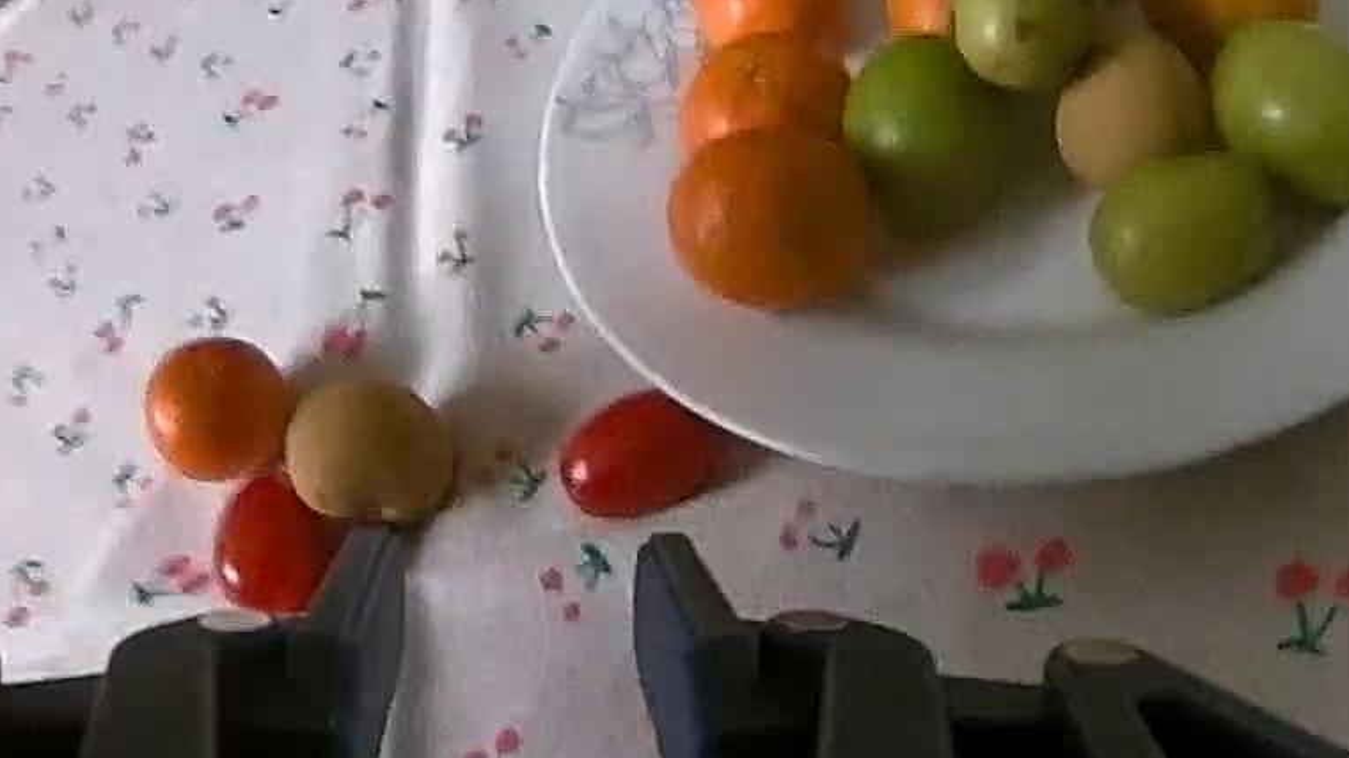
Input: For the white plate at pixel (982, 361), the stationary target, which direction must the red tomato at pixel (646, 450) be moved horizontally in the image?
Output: right
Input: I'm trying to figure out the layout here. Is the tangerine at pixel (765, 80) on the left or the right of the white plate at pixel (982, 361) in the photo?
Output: left
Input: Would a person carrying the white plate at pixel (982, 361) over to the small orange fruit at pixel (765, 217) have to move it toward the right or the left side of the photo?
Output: left
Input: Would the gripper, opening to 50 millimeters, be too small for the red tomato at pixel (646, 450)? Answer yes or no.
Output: no
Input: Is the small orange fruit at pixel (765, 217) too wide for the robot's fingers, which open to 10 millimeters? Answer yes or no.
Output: yes
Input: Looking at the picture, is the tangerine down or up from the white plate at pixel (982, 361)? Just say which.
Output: up
